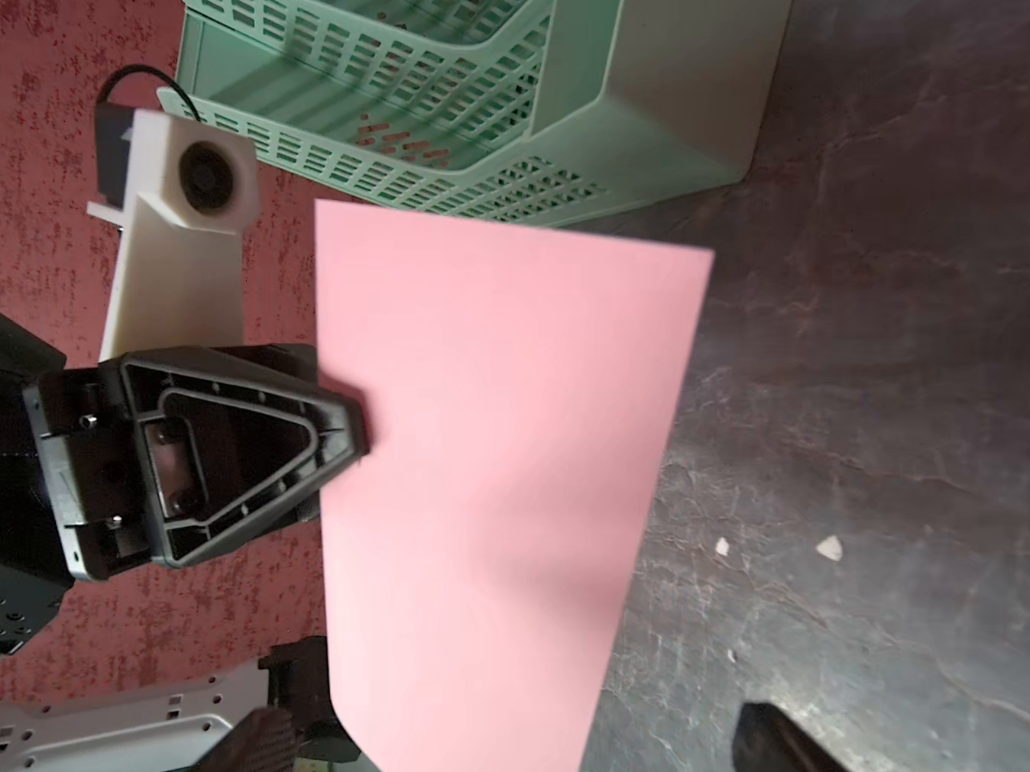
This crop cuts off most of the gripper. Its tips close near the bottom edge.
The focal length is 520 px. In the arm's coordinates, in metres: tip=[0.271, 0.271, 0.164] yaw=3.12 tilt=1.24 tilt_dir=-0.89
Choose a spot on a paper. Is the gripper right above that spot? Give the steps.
Paper: pixel (506, 337)
Going straight down, the gripper lands at: (933, 701)
Error right in the picture ≈ 0.006 m (measured in the arm's xy plane; from this camera angle, the point appears left of the landing spot)
Error up in the picture ≈ 0.073 m
Picture right, in the arm's axes = (cos(yaw), sin(yaw)) = (cos(3.12), sin(3.12)) = (-1.000, 0.022)
Picture up, in the arm's axes = (-sin(yaw), cos(yaw)) = (-0.022, -1.000)
Move = error right · picture right + error up · picture up = 0.006 · (-1.000, 0.022) + 0.073 · (-0.022, -1.000) = (-0.008, -0.073) m
Goal = tip + move = (0.271, 0.271) + (-0.008, -0.073) = (0.263, 0.198) m
Length of the move = √((-0.008)² + (-0.073)²) = 0.073 m
Lined up (within 0.02 m)? 0.073 ≥ 0.02, so no
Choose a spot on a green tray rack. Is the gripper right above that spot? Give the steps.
Green tray rack: pixel (506, 108)
Going straight down, the gripper lands at: (933, 701)
Error right in the picture ≈ -0.177 m
Error up in the picture ≈ 0.391 m
Picture right, in the arm's axes = (cos(yaw), sin(yaw)) = (cos(3.12), sin(3.12)) = (-1.000, 0.022)
Picture up, in the arm's axes = (-sin(yaw), cos(yaw)) = (-0.022, -1.000)
Move = error right · picture right + error up · picture up = -0.177 · (-1.000, 0.022) + 0.391 · (-0.022, -1.000) = (0.168, -0.395) m
Goal = tip + move = (0.271, 0.271) + (0.168, -0.395) = (0.439, -0.124) m
Length of the move = √(0.168² + (-0.395)²) = 0.429 m
Lined up (within 0.02 m)? 0.429 ≥ 0.02, so no
